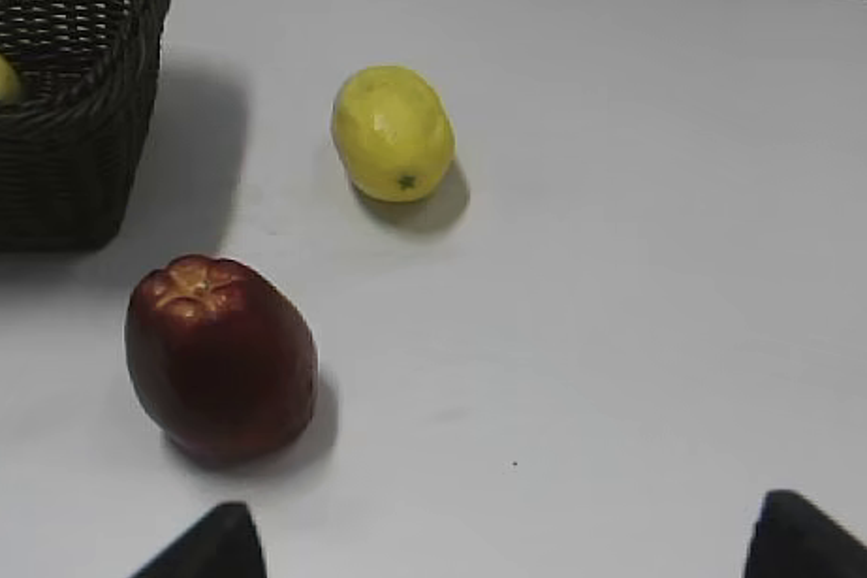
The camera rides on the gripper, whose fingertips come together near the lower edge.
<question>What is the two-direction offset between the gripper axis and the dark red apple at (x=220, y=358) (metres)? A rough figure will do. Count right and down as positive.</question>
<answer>-0.10, 0.06</answer>
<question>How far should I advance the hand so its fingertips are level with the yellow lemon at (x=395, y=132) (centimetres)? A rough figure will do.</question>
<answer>35</answer>
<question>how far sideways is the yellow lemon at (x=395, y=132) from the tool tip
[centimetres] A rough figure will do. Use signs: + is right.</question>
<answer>-5</answer>
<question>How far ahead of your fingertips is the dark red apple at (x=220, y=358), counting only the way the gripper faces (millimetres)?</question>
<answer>217</answer>
